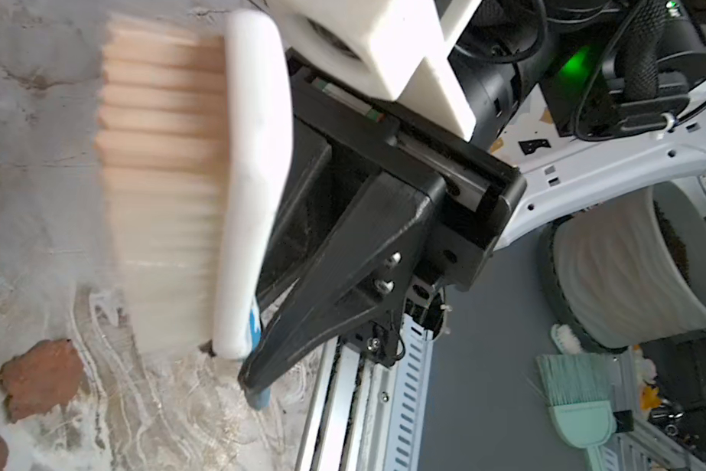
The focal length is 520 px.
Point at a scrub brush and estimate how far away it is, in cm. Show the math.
Location: (171, 240)
Endpoints: (103, 184), (284, 184)
Size in pixels = 284 - 103 = 181 px
Physical size ≈ 2.9 cm
Depth = focal length × physical size / size in pixels = 520 × 2.9 / 181 = 8.3 cm
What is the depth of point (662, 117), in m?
0.248
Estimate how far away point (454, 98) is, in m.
0.159
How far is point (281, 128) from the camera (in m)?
0.081
